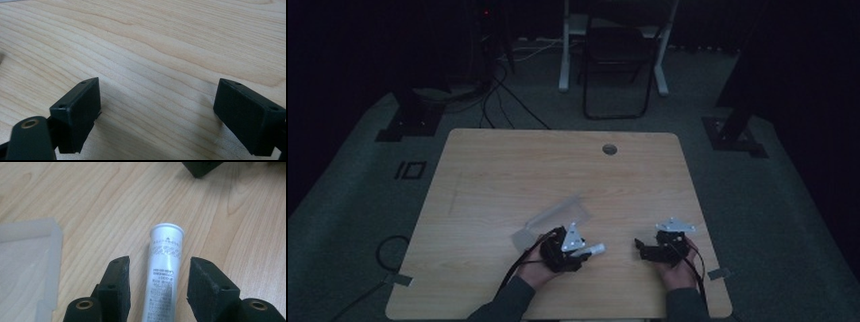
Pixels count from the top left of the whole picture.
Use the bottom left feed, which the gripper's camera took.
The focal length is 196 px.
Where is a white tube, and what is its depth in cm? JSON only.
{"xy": [162, 290], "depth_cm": 12.1}
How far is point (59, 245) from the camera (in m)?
0.16
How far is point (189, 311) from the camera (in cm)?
13.4
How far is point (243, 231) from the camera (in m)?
0.16
